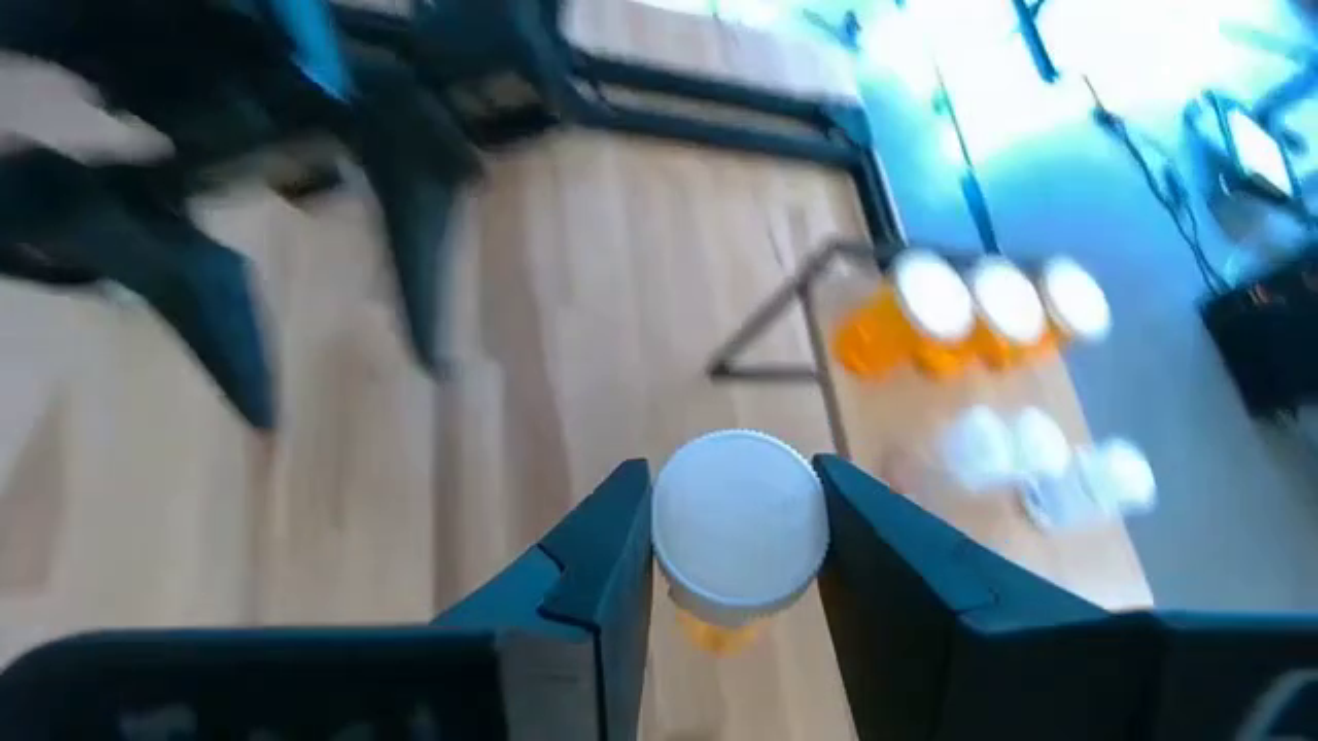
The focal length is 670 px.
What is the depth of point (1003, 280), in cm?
36.2
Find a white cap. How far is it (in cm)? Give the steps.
Position in the image: (738, 525)
Opposite edges: (705, 435), (773, 609)
Apparent span = √((773 - 705)² + (609 - 435)²) = 187 px
True span ≈ 2.6 cm
Depth = focal length · true span / apparent span = 670 · 2.6 / 187 = 9.3 cm
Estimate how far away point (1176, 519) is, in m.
1.952
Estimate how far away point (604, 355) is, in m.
0.494
